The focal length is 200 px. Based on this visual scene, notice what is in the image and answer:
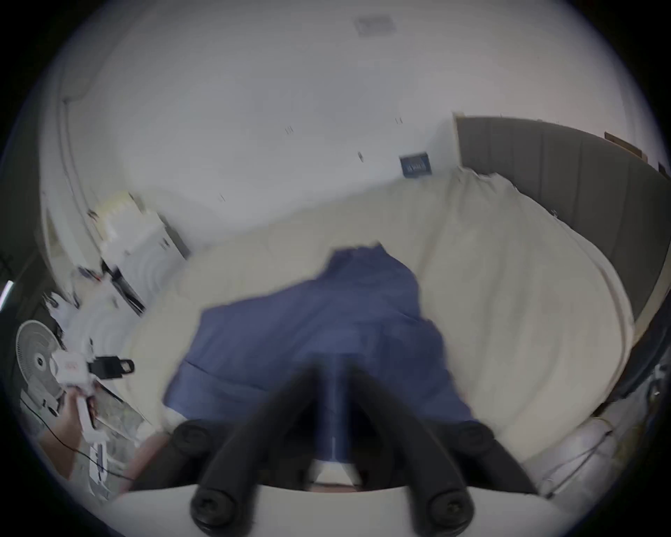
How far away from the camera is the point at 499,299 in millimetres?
292

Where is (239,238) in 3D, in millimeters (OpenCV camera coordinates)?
(-576, -181, 1088)

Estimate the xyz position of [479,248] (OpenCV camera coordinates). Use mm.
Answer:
(352, -51, 402)

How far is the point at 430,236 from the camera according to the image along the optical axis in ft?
1.639

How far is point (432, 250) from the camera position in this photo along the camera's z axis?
458 mm

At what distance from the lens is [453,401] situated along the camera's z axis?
0.655ft

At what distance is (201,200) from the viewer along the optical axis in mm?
1207

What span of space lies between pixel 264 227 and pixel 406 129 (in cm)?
99.5

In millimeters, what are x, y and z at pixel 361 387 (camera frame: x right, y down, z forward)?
(11, 48, 71)

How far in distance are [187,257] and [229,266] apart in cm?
108.0

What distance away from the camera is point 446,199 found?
2.049 feet

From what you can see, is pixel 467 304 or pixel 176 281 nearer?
pixel 467 304

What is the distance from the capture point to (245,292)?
1.964 feet

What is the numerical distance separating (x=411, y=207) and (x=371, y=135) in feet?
1.950

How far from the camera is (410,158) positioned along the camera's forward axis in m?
1.001

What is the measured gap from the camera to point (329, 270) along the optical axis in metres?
0.510

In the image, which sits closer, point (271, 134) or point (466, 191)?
point (466, 191)

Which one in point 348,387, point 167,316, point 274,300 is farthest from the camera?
point 167,316

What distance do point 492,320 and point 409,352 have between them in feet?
0.555

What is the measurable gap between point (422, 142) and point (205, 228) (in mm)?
1656

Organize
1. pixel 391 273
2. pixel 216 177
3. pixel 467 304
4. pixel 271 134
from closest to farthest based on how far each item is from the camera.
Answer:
pixel 467 304 < pixel 391 273 < pixel 271 134 < pixel 216 177

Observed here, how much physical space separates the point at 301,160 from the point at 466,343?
1.172 metres

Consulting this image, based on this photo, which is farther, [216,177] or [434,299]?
[216,177]
